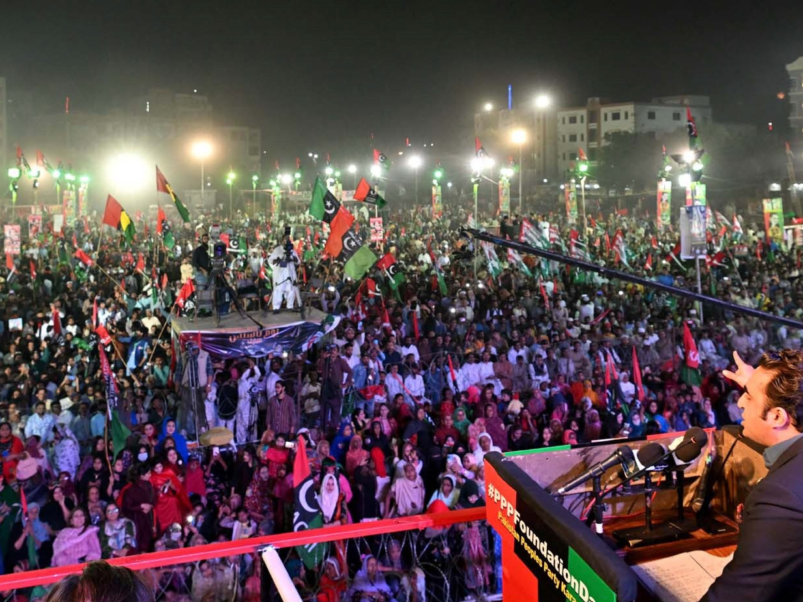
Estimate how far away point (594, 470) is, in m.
3.141
